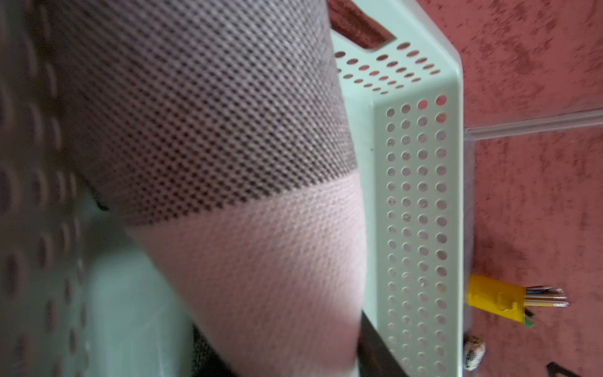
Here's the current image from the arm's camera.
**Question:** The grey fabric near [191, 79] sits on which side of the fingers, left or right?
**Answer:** left

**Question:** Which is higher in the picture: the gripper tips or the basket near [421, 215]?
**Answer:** The basket near [421, 215].

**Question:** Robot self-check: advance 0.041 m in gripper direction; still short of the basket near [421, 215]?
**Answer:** Yes.

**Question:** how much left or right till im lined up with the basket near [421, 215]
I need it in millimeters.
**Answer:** right 106

